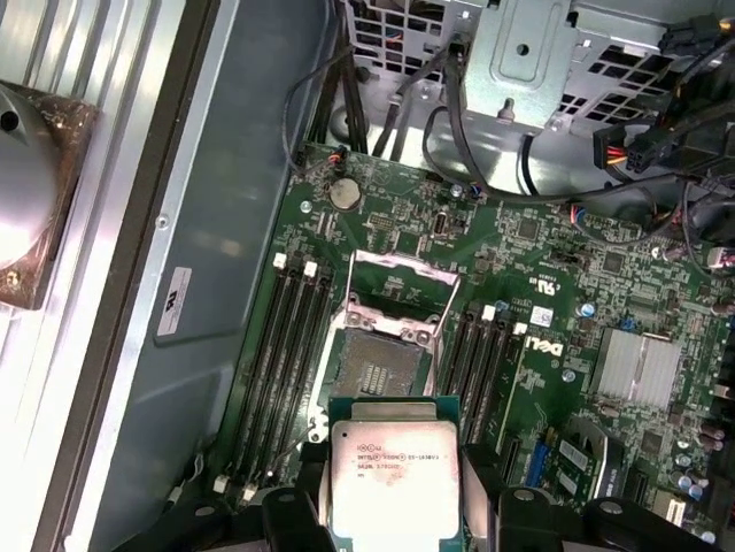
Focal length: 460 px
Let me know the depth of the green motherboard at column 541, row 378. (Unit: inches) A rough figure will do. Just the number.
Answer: 12
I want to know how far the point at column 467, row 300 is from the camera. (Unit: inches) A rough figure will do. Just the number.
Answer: 12
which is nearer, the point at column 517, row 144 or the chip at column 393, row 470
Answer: chip at column 393, row 470
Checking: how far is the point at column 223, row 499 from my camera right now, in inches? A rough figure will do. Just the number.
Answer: 12
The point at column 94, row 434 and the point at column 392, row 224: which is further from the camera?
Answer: point at column 392, row 224
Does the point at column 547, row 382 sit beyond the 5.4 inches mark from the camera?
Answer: Yes
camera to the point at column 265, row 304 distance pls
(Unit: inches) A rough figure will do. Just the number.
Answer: 12
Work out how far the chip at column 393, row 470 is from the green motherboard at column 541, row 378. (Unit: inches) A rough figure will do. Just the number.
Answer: 7
